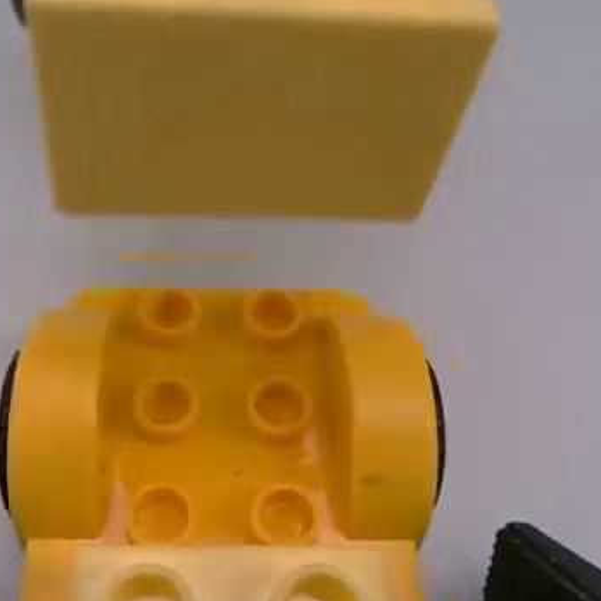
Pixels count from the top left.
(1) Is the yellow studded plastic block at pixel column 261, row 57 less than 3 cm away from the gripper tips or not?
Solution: No.
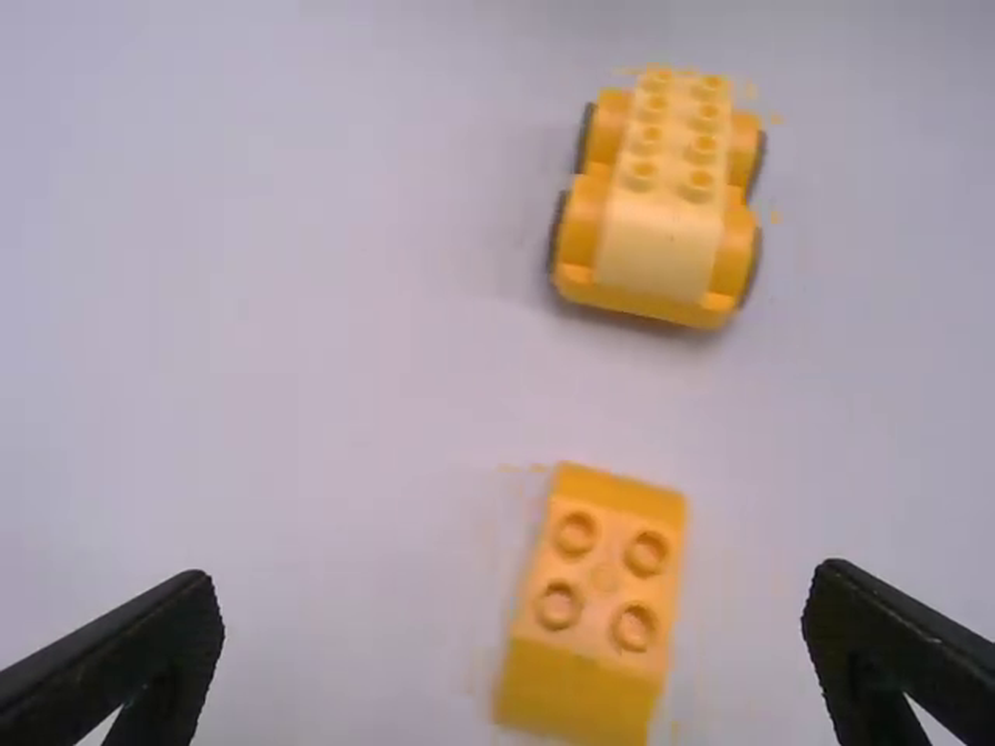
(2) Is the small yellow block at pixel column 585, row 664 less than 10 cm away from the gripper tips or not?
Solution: Yes.
